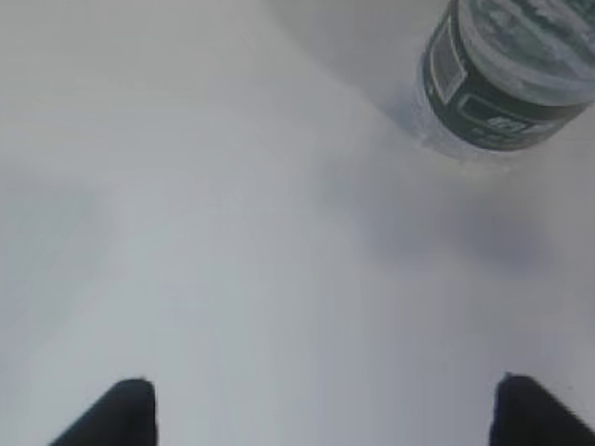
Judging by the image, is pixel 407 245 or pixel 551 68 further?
pixel 407 245

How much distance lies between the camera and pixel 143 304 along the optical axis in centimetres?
28.5

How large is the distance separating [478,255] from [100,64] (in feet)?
0.529

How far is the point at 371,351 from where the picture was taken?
28.6cm

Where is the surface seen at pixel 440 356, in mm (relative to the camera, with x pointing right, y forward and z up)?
(53, 287, -50)

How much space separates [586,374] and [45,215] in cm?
20.9

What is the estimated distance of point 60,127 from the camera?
0.295m

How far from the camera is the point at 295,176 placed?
0.970 feet

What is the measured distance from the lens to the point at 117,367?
0.281m

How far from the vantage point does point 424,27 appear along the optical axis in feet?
1.008

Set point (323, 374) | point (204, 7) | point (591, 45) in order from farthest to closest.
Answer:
1. point (204, 7)
2. point (323, 374)
3. point (591, 45)

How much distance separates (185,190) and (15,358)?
8.5cm

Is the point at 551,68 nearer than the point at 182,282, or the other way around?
the point at 551,68

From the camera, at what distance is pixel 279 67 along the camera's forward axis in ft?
0.991

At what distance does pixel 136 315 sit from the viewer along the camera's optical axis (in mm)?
285

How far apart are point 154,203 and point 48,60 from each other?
0.068m

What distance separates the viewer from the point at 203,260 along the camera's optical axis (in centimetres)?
28.9

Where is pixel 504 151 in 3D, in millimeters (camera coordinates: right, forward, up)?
(73, 273, 25)

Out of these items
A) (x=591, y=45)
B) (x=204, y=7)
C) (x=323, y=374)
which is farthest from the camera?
(x=204, y=7)

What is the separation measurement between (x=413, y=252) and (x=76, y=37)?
152 mm

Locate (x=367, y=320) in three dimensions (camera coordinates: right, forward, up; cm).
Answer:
(2.6, 28.8, -3.6)

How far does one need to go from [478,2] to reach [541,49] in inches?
0.91
